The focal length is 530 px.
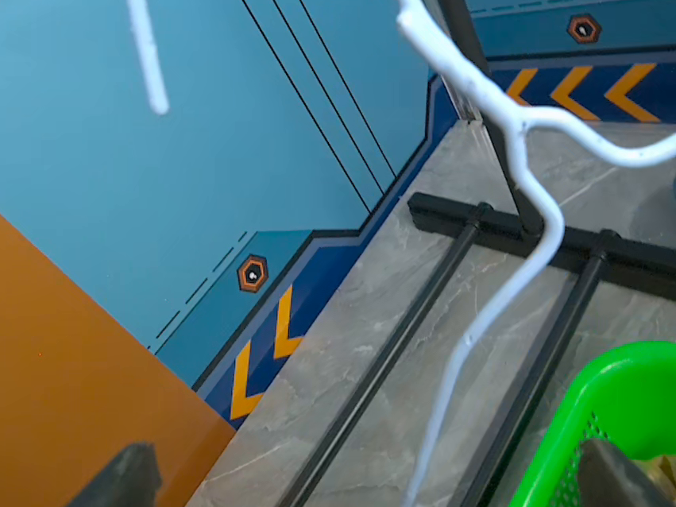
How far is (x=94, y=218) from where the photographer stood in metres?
0.543

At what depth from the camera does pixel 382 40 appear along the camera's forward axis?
29.66 inches

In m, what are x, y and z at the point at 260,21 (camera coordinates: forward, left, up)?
(0.618, 0.093, 0.263)

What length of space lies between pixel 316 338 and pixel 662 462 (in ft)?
1.363

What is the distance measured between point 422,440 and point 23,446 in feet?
1.223

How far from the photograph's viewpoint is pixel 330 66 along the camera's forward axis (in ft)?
2.291

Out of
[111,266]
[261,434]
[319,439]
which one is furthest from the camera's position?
[261,434]

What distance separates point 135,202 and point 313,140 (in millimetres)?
242

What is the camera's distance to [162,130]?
0.569 m

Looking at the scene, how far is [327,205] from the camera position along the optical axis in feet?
2.434

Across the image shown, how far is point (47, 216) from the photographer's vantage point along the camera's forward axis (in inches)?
20.25

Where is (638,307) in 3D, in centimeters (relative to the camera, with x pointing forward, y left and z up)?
(52.0, -29.5, -4.8)

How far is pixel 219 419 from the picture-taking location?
27.08 inches

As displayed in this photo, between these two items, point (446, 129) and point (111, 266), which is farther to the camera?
point (446, 129)

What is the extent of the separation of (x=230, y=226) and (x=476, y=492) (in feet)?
1.215

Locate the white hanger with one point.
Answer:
[519,134]

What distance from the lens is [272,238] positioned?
69.0 centimetres

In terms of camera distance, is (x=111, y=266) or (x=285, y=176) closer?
(x=111, y=266)
